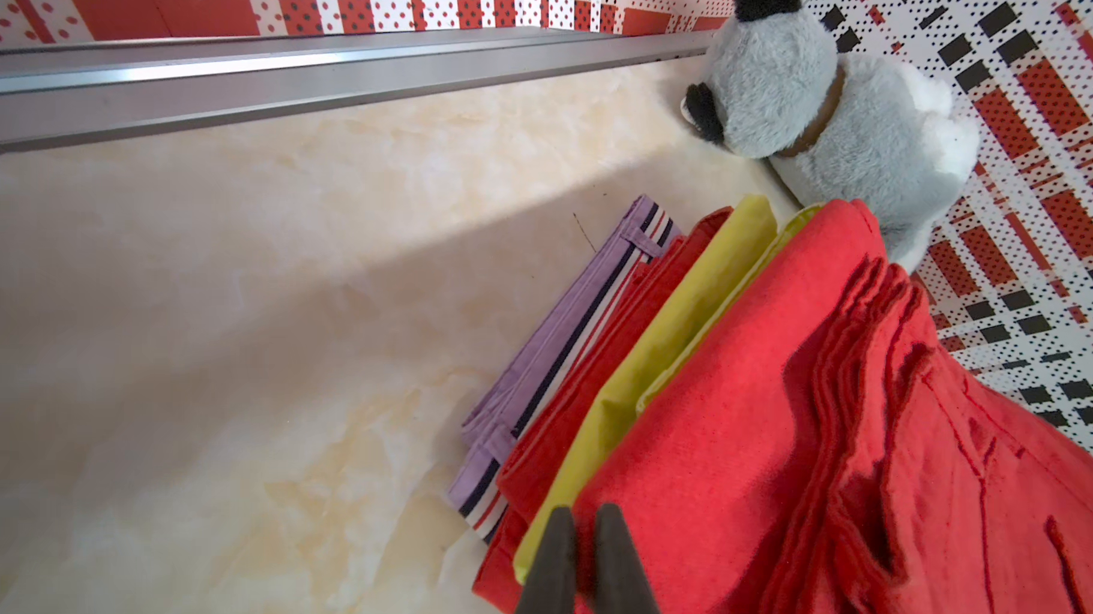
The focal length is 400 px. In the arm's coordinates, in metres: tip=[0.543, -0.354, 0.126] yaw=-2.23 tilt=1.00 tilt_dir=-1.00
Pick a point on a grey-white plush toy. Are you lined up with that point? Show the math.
Grey-white plush toy: pixel (854, 125)
Spot straight below the gripper: (483, 517)
Gap right in the image ≈ 0.255 m
Gap up in the image ≈ 0.259 m
Image right, in the arm's axes = (cos(yaw), sin(yaw)) = (cos(-2.23), sin(-2.23)) = (-0.612, -0.790)
Image up, in the arm's axes = (-sin(yaw), cos(yaw)) = (0.790, -0.612)
Move = gap right × image right + gap up × image up = 0.255 × (-0.612, -0.790) + 0.259 × (0.790, -0.612) = (0.049, -0.360) m
Target = tip + move = (0.543, -0.354) + (0.049, -0.360) = (0.592, -0.714) m
Distance to move = √(0.049² + (-0.360)²) = 0.363 m
Lined up (within 0.02 m)? 0.363 ≥ 0.02, so no
